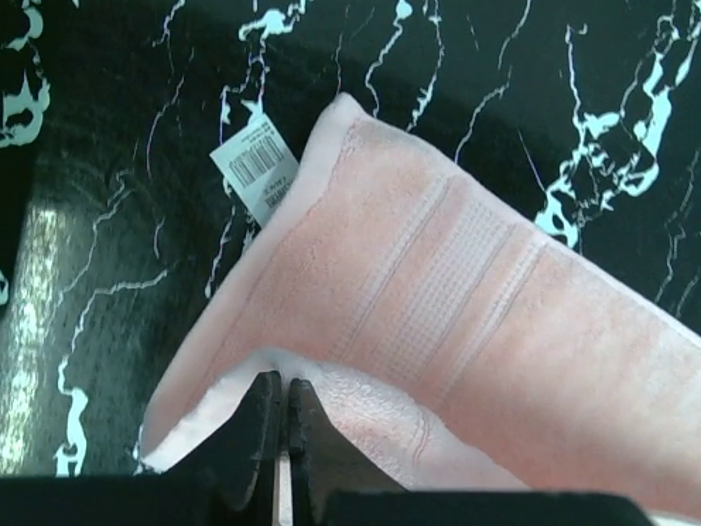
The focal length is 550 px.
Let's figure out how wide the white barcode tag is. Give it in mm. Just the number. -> 30
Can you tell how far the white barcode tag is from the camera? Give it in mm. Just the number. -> 239
